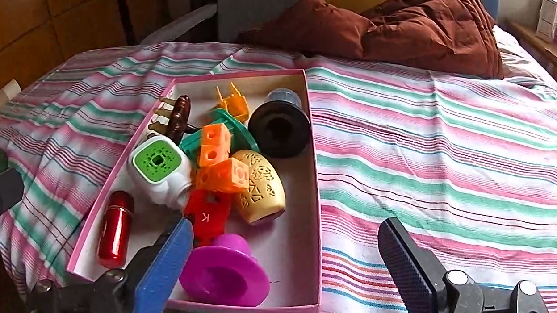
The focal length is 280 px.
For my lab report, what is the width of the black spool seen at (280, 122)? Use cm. Close to 5.2 cm.
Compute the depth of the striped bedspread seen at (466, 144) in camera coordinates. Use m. It's about 0.283 m away.
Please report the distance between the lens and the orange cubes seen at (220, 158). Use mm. The depth is 211 mm.
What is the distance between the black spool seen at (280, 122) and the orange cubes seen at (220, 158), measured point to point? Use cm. 6.9 cm
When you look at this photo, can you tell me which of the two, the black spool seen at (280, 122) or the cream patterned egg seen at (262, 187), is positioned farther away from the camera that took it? I think the black spool.
